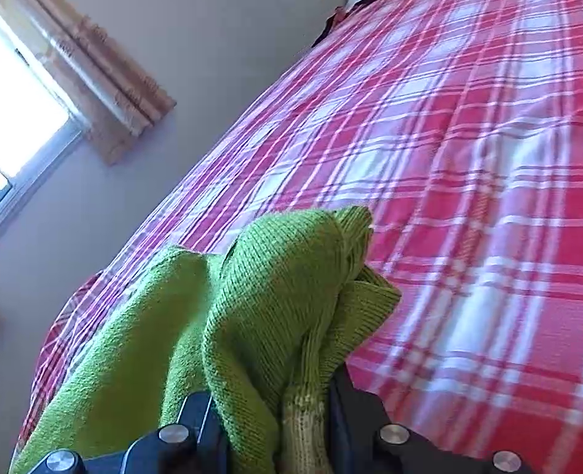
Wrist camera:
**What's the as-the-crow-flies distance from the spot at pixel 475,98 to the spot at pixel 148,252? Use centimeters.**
Around 52.8 centimetres.

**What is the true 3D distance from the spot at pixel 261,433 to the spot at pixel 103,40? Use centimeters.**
Just about 164.6 centimetres.

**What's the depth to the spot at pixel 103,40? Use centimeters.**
Somewhere near 126.1 centimetres.

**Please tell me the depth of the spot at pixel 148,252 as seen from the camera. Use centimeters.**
It's 60.0 centimetres away.

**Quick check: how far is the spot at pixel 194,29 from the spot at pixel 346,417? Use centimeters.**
Best guess: 188.8 centimetres.

